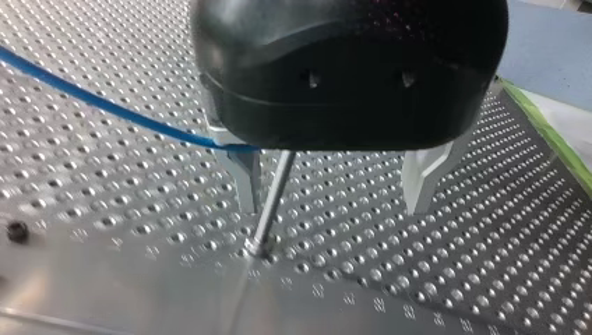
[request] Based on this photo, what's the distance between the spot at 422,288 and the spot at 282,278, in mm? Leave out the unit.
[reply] 99
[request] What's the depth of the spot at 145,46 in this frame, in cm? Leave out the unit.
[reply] 46.0
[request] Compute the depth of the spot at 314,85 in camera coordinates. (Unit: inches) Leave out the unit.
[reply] 3.2
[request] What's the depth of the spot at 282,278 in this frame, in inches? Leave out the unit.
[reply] 10.2
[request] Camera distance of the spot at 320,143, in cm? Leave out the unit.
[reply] 9.2
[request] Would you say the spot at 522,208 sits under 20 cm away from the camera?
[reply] No
